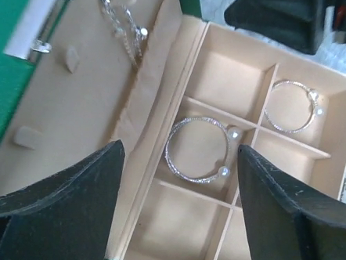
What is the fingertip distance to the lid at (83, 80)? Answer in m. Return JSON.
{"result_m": 0.063}
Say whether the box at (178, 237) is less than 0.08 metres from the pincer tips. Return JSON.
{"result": false}
